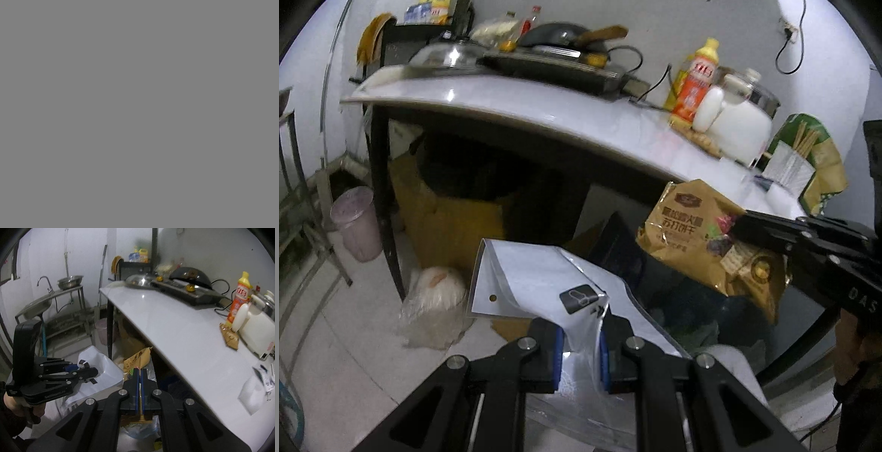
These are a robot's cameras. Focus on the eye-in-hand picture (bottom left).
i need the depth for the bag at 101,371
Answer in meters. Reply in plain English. In this image, the depth of the bag at 101,371 is roughly 0.208 meters.
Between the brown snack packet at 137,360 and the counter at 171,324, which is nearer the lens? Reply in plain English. Between the counter at 171,324 and the brown snack packet at 137,360, the one more in the foreground is the brown snack packet.
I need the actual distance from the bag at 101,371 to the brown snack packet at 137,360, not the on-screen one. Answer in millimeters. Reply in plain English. Taking depth into account, the bag at 101,371 and the brown snack packet at 137,360 are 107 millimeters apart.
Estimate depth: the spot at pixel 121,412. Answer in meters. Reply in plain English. From the viewpoint of this photo, the spot at pixel 121,412 is 0.064 meters away.
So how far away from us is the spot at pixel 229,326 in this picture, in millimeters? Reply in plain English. From the lens, the spot at pixel 229,326 is about 284 millimeters away.
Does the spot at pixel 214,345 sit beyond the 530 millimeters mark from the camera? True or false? False.
